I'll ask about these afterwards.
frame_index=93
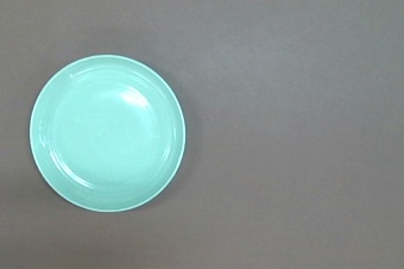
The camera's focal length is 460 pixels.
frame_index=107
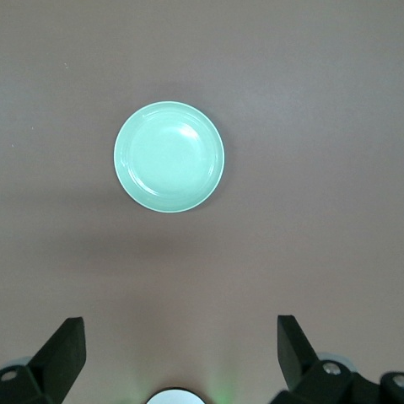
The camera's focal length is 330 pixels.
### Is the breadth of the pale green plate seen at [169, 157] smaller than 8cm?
No

